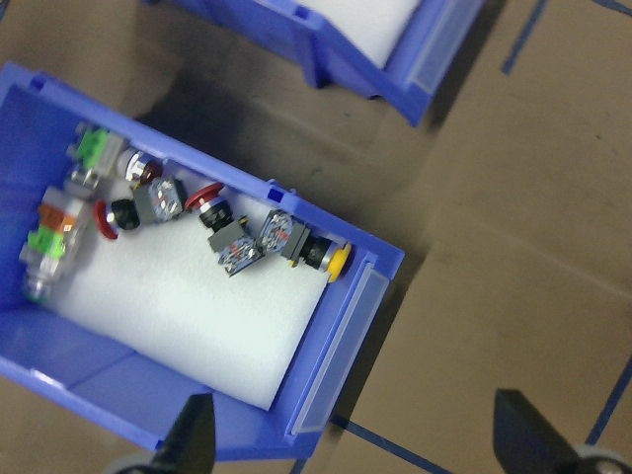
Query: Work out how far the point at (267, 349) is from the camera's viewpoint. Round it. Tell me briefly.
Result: Estimated at 0.41 metres.
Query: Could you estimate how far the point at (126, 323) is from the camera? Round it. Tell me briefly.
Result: Estimated at 0.42 metres.
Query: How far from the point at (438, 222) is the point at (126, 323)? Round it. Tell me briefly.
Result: 0.30 metres or so.
